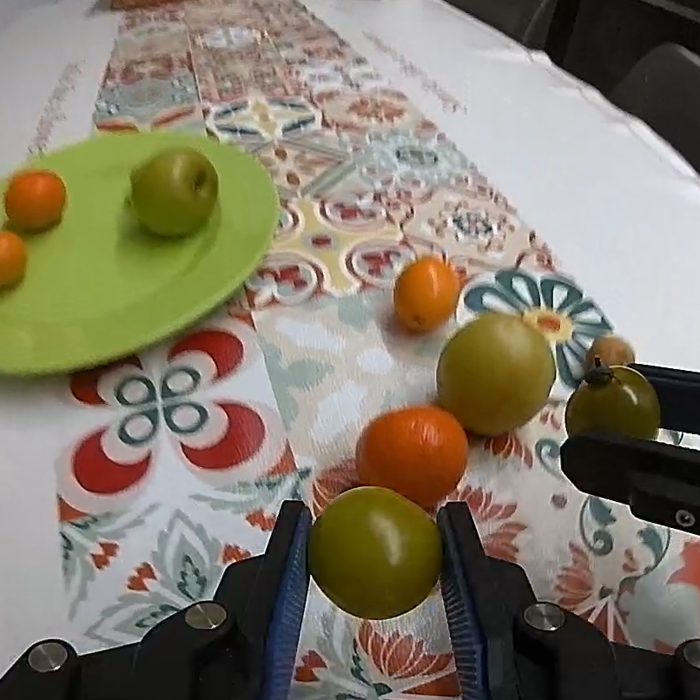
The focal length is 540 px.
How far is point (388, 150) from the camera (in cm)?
37.8
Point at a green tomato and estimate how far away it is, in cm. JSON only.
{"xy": [372, 545], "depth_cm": 10.7}
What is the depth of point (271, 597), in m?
0.091
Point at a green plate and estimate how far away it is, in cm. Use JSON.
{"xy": [107, 287], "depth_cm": 24.9}
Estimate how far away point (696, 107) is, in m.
0.473
